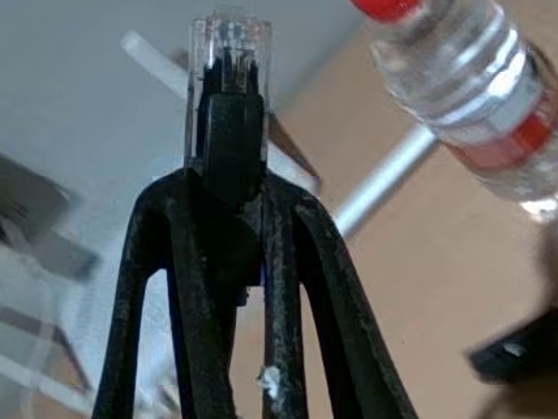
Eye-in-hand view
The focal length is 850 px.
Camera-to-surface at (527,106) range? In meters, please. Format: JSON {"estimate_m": 0.445}
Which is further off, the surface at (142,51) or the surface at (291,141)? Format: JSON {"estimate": "surface at (291,141)"}
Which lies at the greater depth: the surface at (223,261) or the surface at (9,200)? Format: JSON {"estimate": "surface at (9,200)"}
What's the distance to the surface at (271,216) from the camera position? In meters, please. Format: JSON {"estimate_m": 0.114}
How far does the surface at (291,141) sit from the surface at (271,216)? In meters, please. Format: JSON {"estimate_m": 0.533}
